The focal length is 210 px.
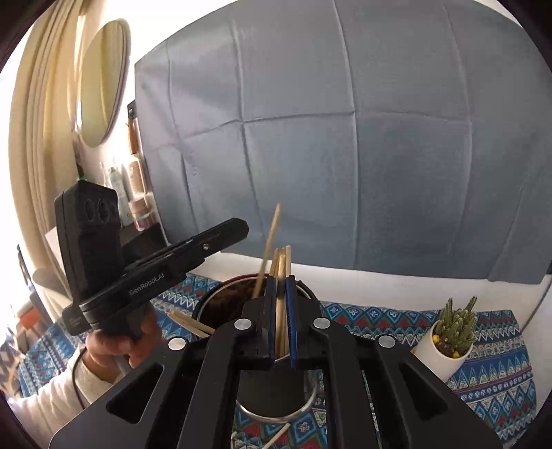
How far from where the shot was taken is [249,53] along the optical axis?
0.296 metres

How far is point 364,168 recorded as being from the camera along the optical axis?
0.319 metres

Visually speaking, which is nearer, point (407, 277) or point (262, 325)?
point (262, 325)

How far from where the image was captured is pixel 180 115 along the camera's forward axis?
0.414m

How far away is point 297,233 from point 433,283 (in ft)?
1.038

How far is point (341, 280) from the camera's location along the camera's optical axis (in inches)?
16.53

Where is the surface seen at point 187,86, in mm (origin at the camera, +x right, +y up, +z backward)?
(-199, 326, -373)

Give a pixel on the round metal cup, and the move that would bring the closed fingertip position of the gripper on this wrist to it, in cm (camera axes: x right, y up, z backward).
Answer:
(220, 300), offset (-5.2, -2.9, -5.8)

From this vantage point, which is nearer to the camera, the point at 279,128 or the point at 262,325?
the point at 262,325

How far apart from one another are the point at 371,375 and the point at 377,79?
368mm

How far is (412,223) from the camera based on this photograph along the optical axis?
0.320 meters

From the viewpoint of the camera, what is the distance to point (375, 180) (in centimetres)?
32.0

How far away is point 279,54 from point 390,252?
0.421 metres

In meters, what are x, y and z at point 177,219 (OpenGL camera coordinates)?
(-0.286, 0.032, -0.574)

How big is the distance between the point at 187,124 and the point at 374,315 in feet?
1.788

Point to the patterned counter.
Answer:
(497, 359)

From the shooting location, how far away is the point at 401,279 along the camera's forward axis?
0.373 m

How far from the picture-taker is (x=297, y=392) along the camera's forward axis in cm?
15.3

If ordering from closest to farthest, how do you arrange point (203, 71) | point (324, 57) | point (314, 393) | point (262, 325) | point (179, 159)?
point (262, 325) < point (314, 393) < point (324, 57) < point (203, 71) < point (179, 159)
